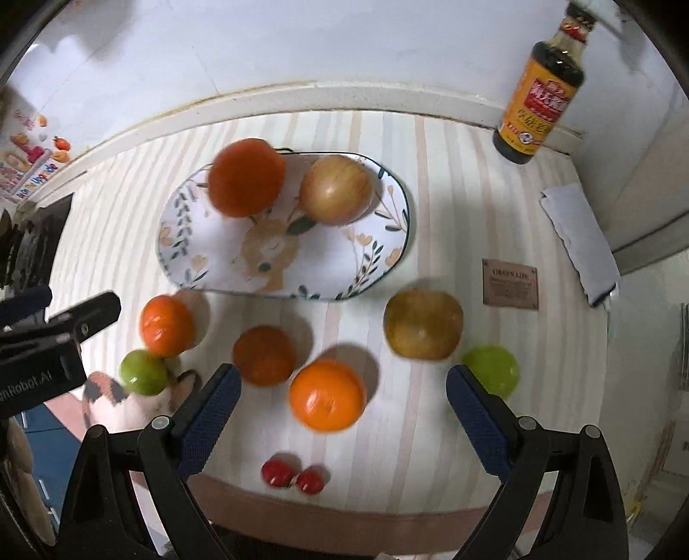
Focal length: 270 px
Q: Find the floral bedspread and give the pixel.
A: There isn't a floral bedspread in this view.
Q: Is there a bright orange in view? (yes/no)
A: Yes.
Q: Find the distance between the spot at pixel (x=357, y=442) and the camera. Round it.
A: Around 9 in.
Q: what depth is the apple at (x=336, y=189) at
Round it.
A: Approximately 8 in.
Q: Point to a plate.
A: (x=206, y=258)
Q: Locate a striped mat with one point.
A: (x=439, y=181)
